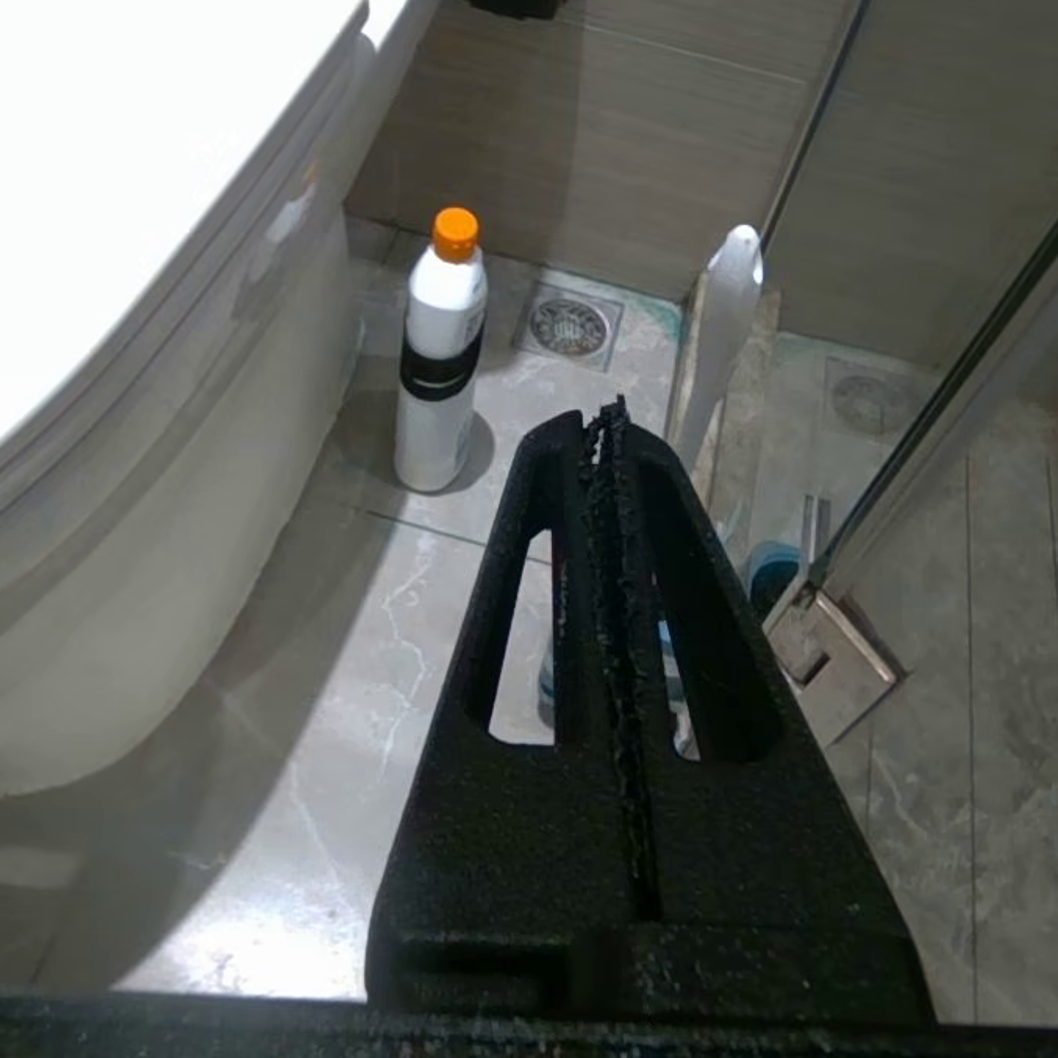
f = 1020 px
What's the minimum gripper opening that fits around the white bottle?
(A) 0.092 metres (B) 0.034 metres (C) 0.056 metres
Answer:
C
